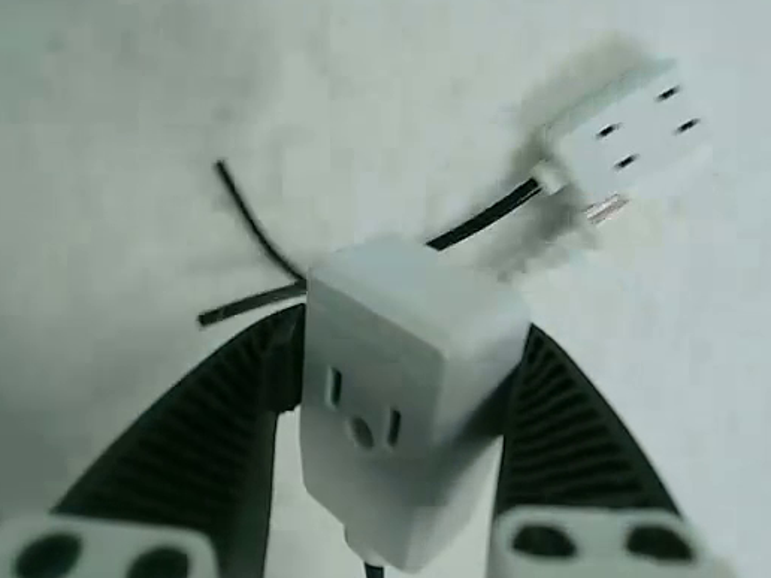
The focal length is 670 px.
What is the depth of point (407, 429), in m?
0.112
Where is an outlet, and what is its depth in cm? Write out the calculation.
Pixel: (635, 127)
Edges: (563, 179), (688, 94)
Apparent size = √((688 − 563)² + (179 − 94)²) = 151 px
Actual size ≈ 4.7 cm
Distance = focal length × actual size / apparent size = 670 × 4.7 / 151 = 20.9 cm
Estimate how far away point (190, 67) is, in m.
0.233
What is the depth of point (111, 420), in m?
0.258
